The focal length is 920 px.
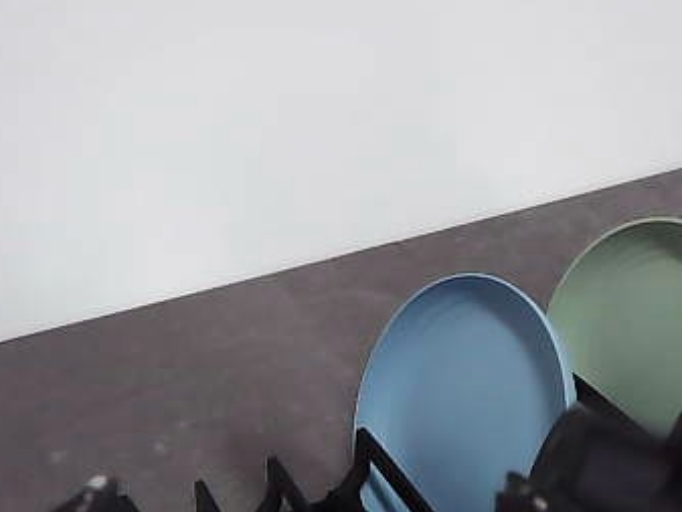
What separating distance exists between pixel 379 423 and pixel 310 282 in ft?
1.080

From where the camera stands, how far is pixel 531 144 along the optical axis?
1.053 metres

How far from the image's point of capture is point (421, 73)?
3.127ft

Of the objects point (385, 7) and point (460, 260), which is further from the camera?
point (460, 260)

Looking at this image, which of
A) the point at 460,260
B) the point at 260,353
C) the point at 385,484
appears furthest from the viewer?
the point at 460,260

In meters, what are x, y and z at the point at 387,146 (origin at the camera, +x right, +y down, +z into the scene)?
(0.049, -0.114, 0.977)

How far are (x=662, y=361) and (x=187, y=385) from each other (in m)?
0.395

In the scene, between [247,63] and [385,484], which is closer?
[385,484]

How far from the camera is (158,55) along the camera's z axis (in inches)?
32.86

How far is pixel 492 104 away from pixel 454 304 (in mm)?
433

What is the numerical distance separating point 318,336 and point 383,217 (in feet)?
0.659

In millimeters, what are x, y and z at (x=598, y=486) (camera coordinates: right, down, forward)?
(87, 79, 312)

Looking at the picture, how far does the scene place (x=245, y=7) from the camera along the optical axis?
0.848 meters

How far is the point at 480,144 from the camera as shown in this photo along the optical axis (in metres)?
1.024

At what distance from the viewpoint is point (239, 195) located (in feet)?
3.052

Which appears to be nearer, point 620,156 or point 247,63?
point 247,63

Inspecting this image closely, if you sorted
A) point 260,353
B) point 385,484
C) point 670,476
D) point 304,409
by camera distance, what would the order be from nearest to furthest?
point 670,476 → point 385,484 → point 304,409 → point 260,353

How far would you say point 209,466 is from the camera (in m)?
0.711

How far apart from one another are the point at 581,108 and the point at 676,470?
802mm

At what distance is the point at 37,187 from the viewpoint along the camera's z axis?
2.747 feet

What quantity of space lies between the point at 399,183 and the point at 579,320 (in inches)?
13.55

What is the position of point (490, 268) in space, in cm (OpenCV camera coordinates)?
(15.6, 1.3, 96.7)

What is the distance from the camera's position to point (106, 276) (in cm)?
90.5
